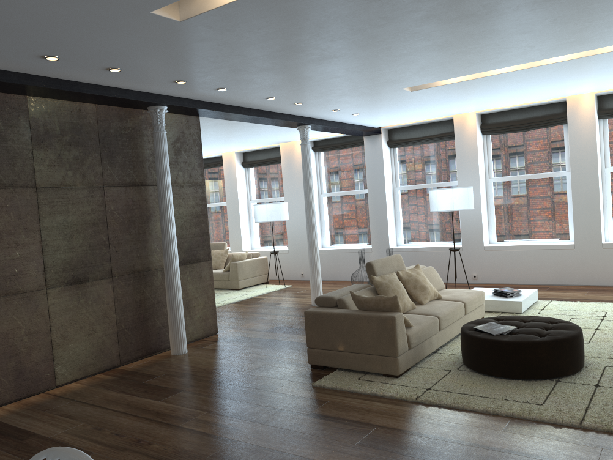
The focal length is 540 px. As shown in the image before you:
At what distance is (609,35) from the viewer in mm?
5106

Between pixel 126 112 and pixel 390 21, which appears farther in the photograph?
pixel 126 112

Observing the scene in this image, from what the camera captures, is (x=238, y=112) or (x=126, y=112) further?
(x=238, y=112)

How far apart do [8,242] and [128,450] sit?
246 centimetres

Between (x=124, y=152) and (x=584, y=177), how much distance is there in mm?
6864

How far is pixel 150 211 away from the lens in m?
6.46

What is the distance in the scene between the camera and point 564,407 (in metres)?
3.95

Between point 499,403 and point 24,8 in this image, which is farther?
point 499,403

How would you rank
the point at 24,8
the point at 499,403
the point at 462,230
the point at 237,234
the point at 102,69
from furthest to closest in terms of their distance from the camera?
the point at 237,234 → the point at 462,230 → the point at 102,69 → the point at 499,403 → the point at 24,8

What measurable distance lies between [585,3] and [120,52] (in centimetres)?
369

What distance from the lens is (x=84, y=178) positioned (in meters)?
5.76

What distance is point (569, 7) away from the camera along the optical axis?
4208mm

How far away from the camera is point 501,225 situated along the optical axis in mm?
9653

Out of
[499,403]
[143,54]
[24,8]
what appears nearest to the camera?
[24,8]

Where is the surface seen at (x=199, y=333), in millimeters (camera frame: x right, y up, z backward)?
(-1387, -1339, -7010)

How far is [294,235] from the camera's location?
11887 millimetres

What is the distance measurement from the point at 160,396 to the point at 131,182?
2539mm

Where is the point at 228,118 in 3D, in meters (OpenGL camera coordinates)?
(-1.07, 1.53, -7.46)

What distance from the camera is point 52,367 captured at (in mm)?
5396

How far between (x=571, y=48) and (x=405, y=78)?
1729mm

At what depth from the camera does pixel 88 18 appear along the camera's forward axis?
3.65 meters

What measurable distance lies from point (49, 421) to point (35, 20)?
10.3 feet

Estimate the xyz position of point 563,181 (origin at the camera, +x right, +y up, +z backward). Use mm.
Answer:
(4276, 798, -9013)
